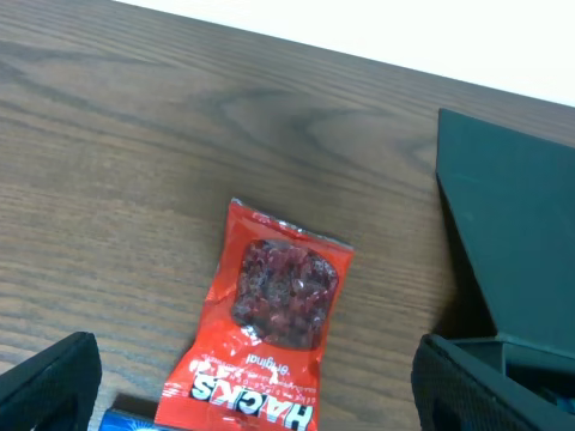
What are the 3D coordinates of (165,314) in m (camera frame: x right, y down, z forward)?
(-0.094, 0.076, 0.293)

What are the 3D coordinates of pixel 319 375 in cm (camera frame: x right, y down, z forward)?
(2.3, 11.9, 29.2)

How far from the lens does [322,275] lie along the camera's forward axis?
309mm

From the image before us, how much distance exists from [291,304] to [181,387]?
9.7cm

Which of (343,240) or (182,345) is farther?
(343,240)

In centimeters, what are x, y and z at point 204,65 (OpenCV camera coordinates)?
(-8.2, -14.7, 37.3)

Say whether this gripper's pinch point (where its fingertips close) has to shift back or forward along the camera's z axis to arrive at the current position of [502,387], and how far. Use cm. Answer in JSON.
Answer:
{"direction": "back", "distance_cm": 2.5}

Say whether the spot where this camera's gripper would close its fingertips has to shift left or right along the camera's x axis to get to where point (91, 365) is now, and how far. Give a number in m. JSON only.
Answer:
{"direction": "left", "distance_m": 0.038}

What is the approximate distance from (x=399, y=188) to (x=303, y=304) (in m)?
0.16

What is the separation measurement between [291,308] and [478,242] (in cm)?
17.0

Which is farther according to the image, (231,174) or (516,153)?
(516,153)

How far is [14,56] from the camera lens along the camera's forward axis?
0.33 meters

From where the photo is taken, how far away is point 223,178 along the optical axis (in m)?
0.34

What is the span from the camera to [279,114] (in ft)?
1.24

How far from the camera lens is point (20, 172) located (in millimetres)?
298

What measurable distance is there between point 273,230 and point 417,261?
0.14 m

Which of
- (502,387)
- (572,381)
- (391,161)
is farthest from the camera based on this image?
(391,161)

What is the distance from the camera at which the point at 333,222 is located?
0.35m

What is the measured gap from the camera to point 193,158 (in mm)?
340

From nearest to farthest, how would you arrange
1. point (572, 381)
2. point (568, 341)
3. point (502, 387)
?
point (502, 387), point (568, 341), point (572, 381)

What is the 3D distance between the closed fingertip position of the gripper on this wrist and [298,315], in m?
0.20

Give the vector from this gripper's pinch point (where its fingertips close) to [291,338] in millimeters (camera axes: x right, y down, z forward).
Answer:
(12, 56, 190)

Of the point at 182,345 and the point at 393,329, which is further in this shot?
the point at 393,329

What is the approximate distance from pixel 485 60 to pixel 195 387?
1.417 feet

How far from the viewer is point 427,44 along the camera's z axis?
0.42m

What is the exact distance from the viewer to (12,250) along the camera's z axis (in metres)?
0.28

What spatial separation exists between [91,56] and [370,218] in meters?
0.30
